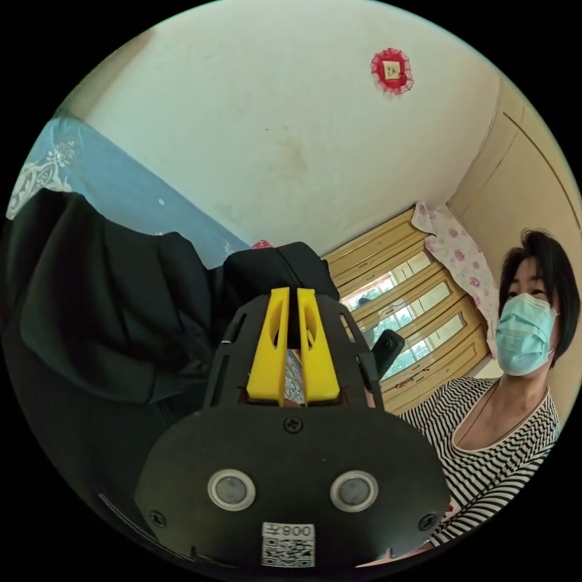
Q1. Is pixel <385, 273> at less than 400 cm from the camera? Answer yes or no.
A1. yes

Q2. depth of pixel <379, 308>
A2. 182 cm

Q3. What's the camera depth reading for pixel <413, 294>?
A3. 170 cm

